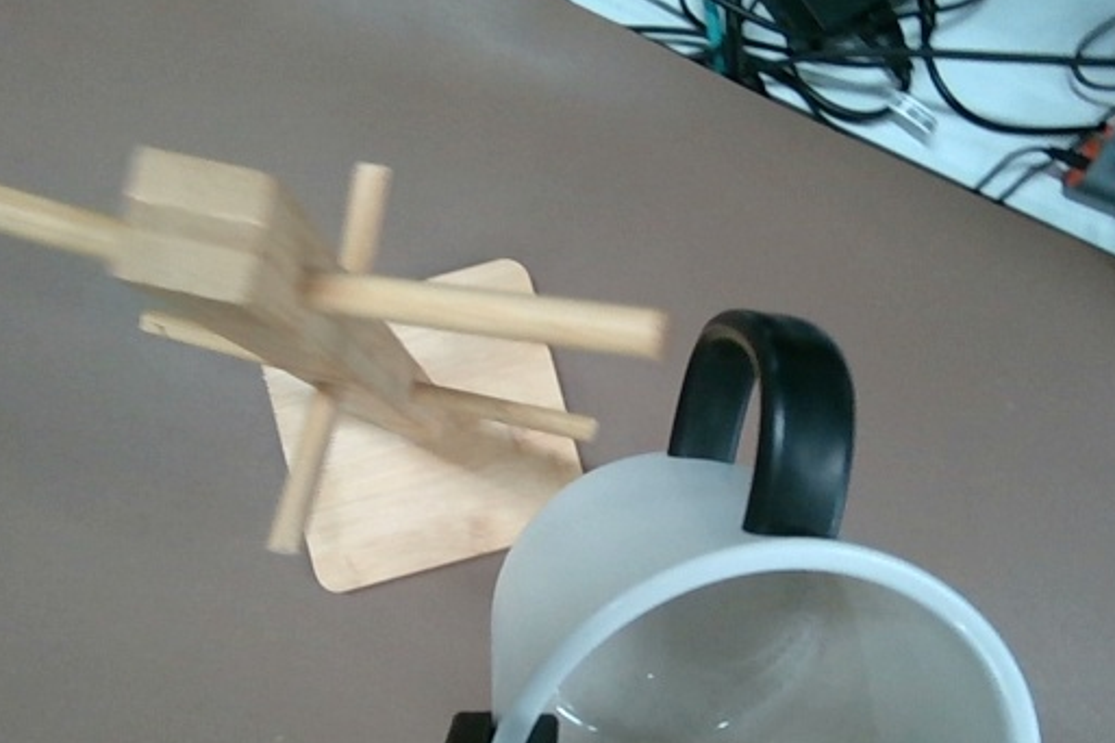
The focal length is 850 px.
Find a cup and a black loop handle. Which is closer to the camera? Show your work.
Cup: at (768, 681), depth ≈ 21.7 cm
Black loop handle: at (781, 355), depth ≈ 13.8 cm
Compare the depths: 13.8 < 21.7
Closer to the camera: black loop handle
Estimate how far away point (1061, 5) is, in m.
0.52
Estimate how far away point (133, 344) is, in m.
0.49
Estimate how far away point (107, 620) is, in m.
0.48
